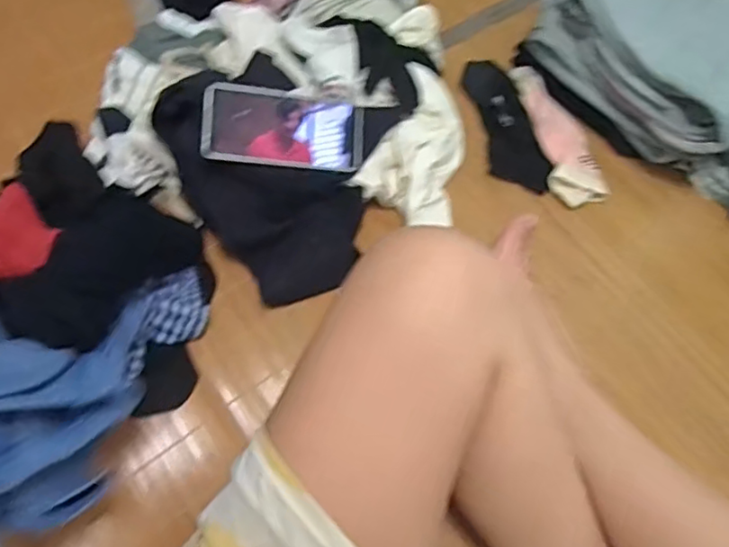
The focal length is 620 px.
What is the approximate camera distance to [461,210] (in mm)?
731

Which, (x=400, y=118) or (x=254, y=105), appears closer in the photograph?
(x=254, y=105)

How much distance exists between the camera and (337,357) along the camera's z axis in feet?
1.474

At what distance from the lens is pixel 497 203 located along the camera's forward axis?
2.406 feet

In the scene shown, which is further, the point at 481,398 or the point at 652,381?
the point at 652,381

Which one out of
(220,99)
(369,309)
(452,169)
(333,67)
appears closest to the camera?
(369,309)

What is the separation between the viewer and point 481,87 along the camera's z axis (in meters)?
0.771

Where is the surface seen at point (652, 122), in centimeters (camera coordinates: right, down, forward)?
(31.7, -16.8, 69.5)

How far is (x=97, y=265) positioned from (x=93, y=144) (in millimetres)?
256

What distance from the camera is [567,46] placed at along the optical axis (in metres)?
0.732

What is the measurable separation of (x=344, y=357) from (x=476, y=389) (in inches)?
3.85

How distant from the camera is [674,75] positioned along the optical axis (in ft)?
2.187

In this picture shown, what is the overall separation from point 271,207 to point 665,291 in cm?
44.5

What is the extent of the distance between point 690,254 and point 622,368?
0.565 ft

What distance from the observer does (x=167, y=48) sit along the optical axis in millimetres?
731

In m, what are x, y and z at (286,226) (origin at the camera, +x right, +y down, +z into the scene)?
(-0.082, -0.050, 0.634)

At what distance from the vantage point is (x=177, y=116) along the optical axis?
0.609 m

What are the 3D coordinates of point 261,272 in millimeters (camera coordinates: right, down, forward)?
(-108, -2, 638)

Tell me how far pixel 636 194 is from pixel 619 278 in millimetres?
111

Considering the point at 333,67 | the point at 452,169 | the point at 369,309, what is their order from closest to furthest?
the point at 369,309, the point at 333,67, the point at 452,169

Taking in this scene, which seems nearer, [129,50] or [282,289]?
[282,289]

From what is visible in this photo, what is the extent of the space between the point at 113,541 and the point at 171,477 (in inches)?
2.79

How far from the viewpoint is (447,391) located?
1.492 feet
